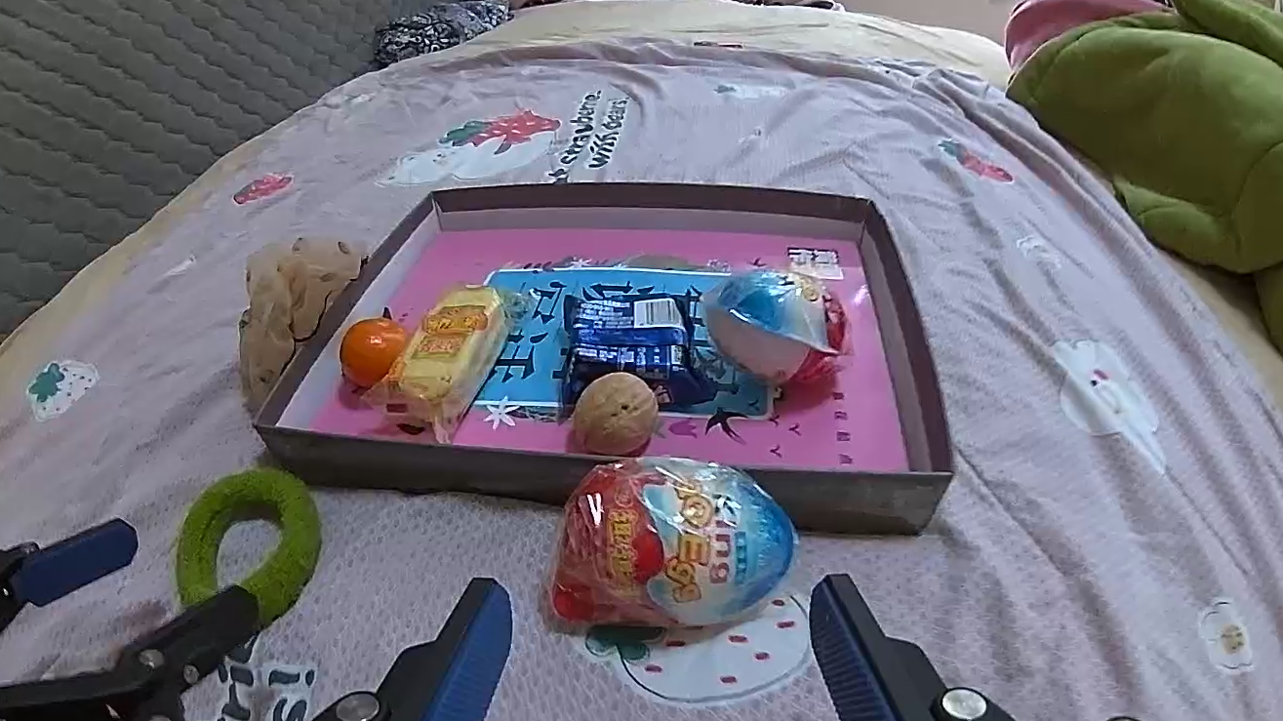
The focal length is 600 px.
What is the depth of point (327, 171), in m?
0.488
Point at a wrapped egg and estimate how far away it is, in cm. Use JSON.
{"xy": [674, 544], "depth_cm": 16.6}
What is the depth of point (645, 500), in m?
0.172
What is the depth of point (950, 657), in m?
0.179
